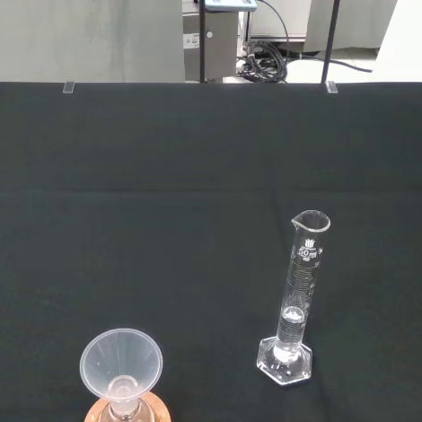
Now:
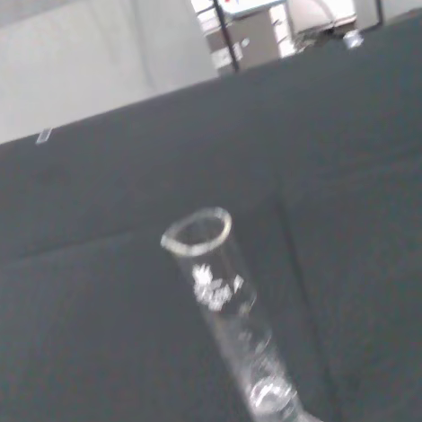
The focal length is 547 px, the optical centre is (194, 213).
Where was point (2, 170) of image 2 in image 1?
[35, 107]
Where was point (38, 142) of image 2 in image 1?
[64, 92]
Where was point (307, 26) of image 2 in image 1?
[260, 33]
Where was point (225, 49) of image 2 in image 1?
[193, 35]
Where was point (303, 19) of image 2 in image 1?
[259, 26]
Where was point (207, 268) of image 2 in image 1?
[314, 240]
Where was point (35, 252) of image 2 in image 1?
[82, 188]
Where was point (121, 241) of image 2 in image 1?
[155, 198]
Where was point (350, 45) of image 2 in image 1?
[329, 91]
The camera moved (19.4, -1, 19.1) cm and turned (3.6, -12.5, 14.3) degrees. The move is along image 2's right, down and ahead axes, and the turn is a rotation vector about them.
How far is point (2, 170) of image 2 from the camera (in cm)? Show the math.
In image 1: (35, 107)
Lens distortion: small
With the camera's turn undone = (35, 107) rotated by (-3.6, 12.5, -14.3) degrees = (142, 172)
Shift in x = 142 − 2 = 140 px
Pixels from centre = 142 − 194 = -52 px
Depth = (focal length × move right − pixels from centre × move ahead) / shift = (547 × 19.4 − (-52) × 19.1) / 140 = (10611.8 − (-993.2)) / 140 = 11605 / 140 = 82.9 cm
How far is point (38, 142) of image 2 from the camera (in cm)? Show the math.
In image 1: (64, 92)
Lens distortion: small
With the camera's turn undone = (64, 92) rotated by (-3.6, 12.5, -14.3) degrees = (165, 150)
Shift in x = 165 − 38 = 127 px
Pixels from centre = 165 − 194 = -29 px
Depth = (focal length × move right − pixels from centre × move ahead) / shift = (547 × 19.4 − (-29) × 19.1) / 127 = (10611.8 − (-553.9)) / 127 = 11165.7 / 127 = 87.9 cm
